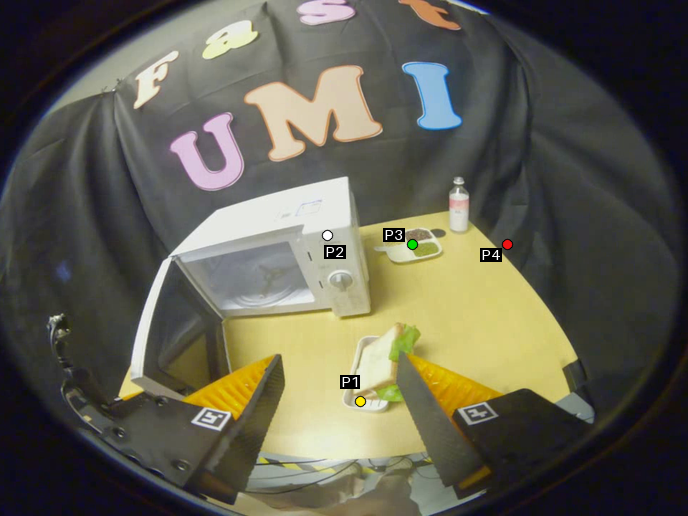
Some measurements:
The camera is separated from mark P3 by 66.7 cm.
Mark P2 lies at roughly 36.1 cm from the camera.
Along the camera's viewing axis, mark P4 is 85.3 cm out.
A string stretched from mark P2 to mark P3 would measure 38.2 cm.
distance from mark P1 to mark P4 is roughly 96.1 cm
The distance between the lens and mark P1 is 30.6 cm.
